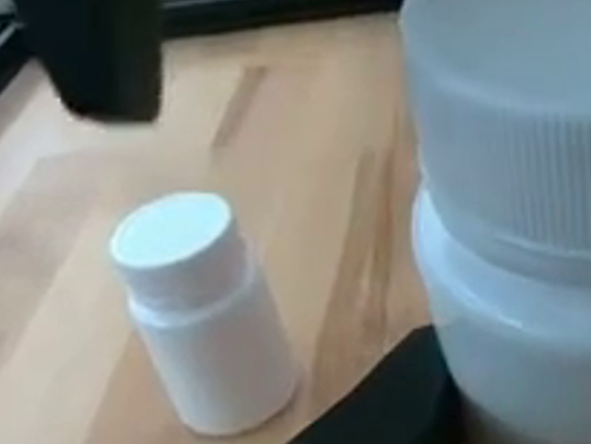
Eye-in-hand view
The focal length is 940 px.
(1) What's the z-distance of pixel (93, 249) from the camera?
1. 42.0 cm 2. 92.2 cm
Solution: 1.
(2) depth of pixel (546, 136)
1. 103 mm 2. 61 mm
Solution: 2.
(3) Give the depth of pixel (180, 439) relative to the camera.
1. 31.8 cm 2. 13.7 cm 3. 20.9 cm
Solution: 1.
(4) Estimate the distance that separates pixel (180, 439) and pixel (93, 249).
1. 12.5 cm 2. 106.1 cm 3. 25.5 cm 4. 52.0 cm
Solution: 1.
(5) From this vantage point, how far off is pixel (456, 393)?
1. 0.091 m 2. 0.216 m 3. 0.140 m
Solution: 1.
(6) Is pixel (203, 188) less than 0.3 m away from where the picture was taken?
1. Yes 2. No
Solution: 2.
